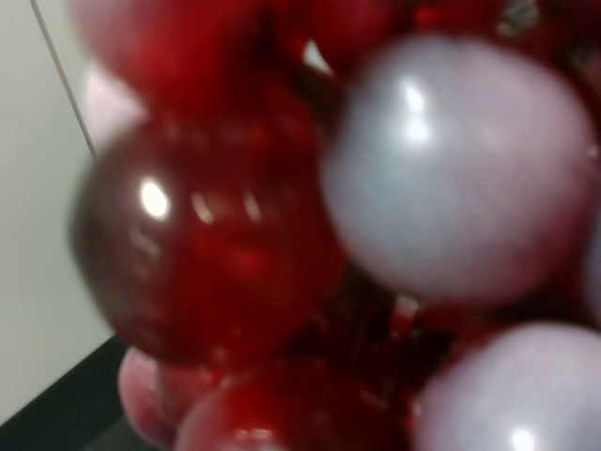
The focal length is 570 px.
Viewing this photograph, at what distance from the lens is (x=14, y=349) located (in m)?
0.456

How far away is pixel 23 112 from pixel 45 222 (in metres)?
0.085

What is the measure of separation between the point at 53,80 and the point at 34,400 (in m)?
0.260

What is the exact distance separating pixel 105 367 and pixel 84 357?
0.028m

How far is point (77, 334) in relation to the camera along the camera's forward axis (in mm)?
497

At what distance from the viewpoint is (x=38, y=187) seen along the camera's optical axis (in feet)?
1.417

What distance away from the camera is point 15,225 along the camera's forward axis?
42.8 centimetres

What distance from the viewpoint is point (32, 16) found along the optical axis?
0.399 m

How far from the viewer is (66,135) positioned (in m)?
0.437

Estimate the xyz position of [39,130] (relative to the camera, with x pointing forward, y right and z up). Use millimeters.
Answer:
(421, -194, 72)

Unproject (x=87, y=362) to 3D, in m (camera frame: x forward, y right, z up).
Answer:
(0.500, -0.190, -0.116)

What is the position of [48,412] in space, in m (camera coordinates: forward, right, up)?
(0.460, -0.206, -0.147)

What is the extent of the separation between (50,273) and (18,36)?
0.181 m

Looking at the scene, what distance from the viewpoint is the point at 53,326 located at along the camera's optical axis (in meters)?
0.476

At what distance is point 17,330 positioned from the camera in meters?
0.455

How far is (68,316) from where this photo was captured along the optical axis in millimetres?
484
